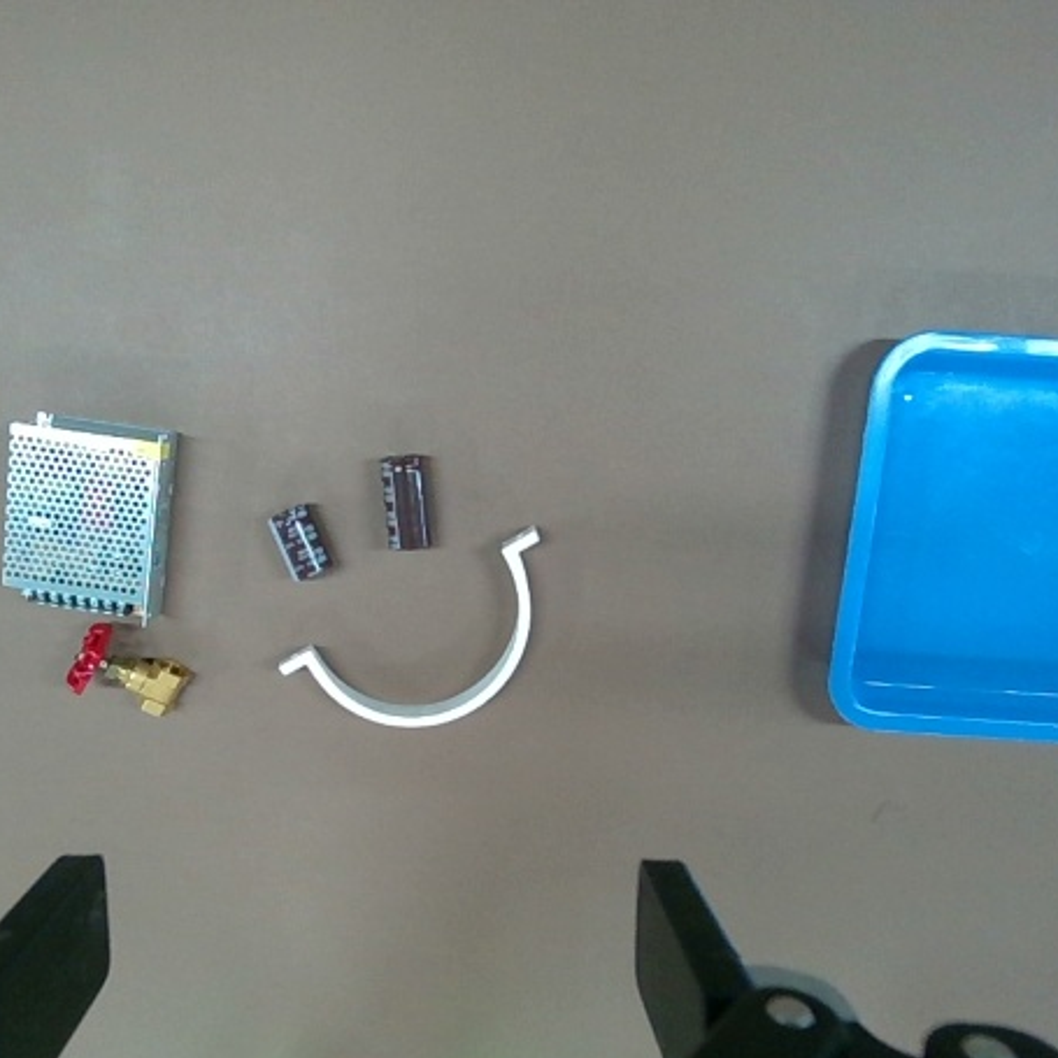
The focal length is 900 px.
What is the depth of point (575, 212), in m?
0.581
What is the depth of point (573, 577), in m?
0.625
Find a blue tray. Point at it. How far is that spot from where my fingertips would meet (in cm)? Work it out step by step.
Where the fingertips would meet: at (371, 908), depth ≈ 16.4 cm
Blue tray: at (1003, 603), depth ≈ 62.1 cm
Ahead = object depth - fingertip depth = 62.1 - 16.4 = 45.7 cm
Right of the fingertips ≈ 40.9 cm
Down from the fingertips ≈ -3.8 cm
Total distance = √(ahead² + right² + down²) = √(45.7² + 40.9² + (-3.8)²) = 61.4 cm
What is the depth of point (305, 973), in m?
0.687
